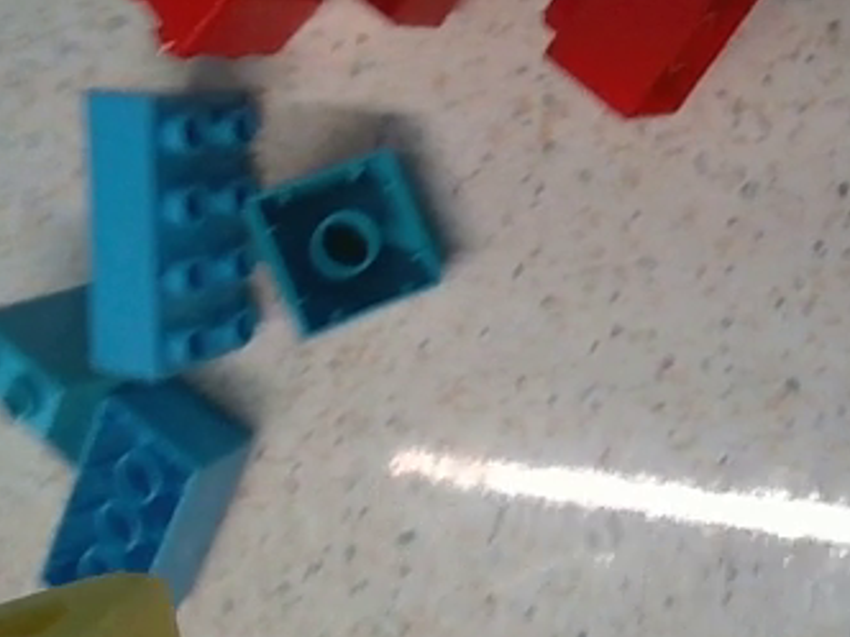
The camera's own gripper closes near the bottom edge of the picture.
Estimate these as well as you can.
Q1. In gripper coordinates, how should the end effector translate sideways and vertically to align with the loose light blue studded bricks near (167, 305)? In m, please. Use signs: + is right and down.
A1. (-0.091, 0.037)

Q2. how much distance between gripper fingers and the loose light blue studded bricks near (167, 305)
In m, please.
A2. 0.159

